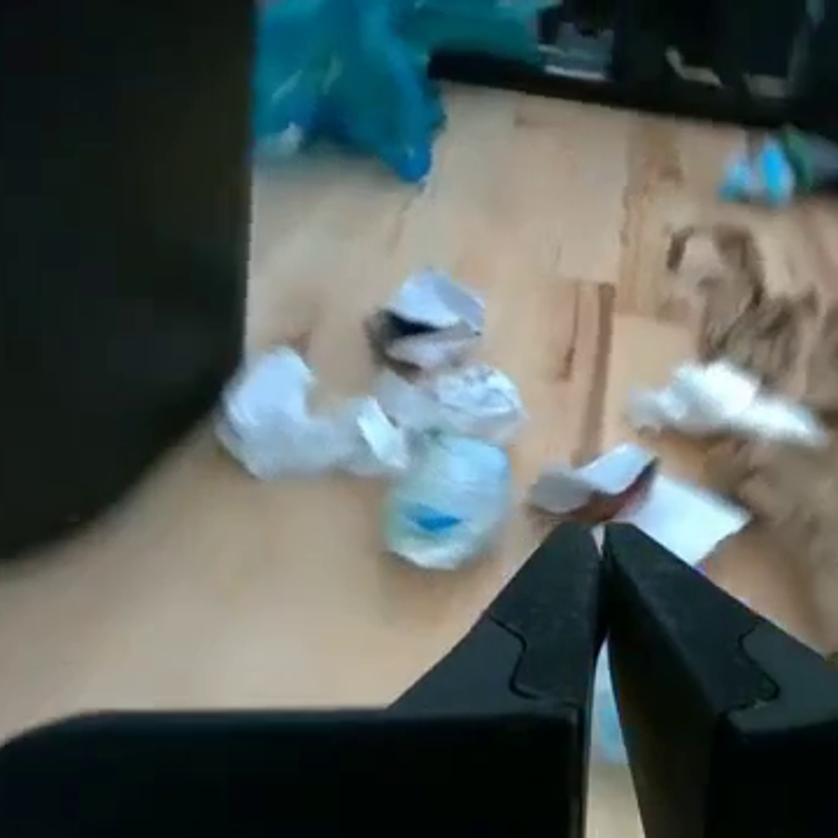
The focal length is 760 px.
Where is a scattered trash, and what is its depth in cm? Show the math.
Location: (611, 489)
Edge pixels: (561, 468), (736, 532)
Apparent size = √((736 − 561)² + (532 − 468)²) = 186 px
Physical size ≈ 6.2 cm
Distance = focal length × physical size / apparent size = 760 × 6.2 / 186 = 25.3 cm
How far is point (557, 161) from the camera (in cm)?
53.9
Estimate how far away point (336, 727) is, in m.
0.035
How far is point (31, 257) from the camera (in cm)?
17.8
